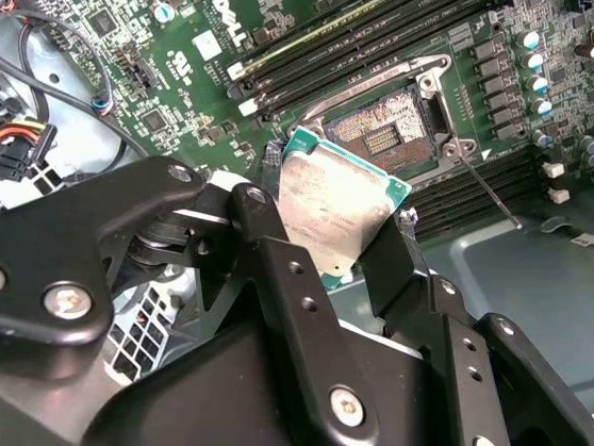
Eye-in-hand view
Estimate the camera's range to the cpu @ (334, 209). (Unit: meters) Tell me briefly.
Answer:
In this image, the depth of the cpu @ (334, 209) is roughly 0.148 meters.
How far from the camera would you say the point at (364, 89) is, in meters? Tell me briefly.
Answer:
The point at (364, 89) has a depth from the camera of 0.244 meters.
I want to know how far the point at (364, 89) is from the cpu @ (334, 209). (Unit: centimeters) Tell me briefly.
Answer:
The actual distance between the point at (364, 89) and the cpu @ (334, 209) is close to 12.3 centimeters.
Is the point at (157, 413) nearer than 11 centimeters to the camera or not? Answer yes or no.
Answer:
yes
